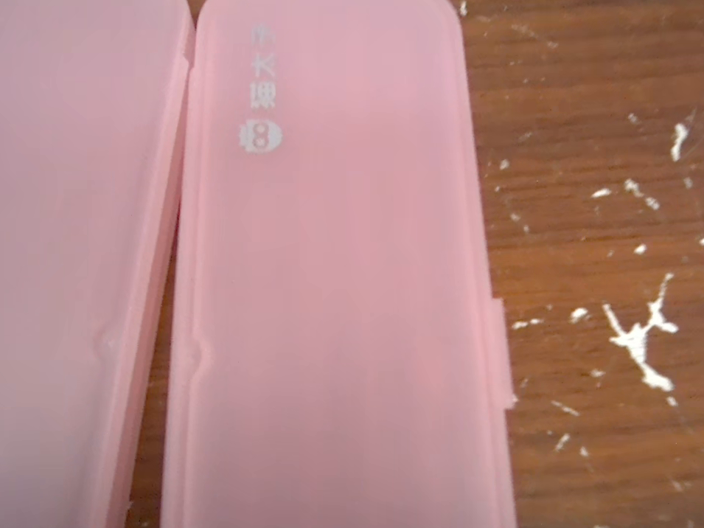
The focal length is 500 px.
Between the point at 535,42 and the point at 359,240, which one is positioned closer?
the point at 359,240

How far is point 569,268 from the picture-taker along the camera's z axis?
14.5 centimetres

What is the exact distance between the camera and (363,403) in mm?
109

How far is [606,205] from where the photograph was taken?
0.153 meters

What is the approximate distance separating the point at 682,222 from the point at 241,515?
149mm

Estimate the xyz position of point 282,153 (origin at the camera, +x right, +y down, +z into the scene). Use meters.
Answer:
(-0.018, -0.025, 0.134)

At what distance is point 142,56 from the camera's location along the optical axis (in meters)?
0.145

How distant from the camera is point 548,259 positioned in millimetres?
146

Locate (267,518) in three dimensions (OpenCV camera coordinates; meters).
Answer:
(-0.018, 0.050, 0.098)

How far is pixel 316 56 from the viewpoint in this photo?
14.7 centimetres

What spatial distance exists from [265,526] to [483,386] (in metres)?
0.056

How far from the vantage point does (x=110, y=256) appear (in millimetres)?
121

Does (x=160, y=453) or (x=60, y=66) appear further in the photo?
(x=60, y=66)

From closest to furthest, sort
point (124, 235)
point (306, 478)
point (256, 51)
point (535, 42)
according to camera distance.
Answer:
point (306, 478)
point (124, 235)
point (256, 51)
point (535, 42)

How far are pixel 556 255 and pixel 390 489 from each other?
0.084 meters

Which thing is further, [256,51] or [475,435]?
[256,51]

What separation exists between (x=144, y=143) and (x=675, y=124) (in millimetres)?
162

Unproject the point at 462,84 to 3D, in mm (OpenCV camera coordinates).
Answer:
(31, -45, 144)

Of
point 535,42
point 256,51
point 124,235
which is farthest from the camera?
point 535,42

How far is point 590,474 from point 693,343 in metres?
0.049

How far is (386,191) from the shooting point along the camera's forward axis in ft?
0.427

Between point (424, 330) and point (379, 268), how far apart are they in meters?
0.018

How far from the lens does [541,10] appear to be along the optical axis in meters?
0.181
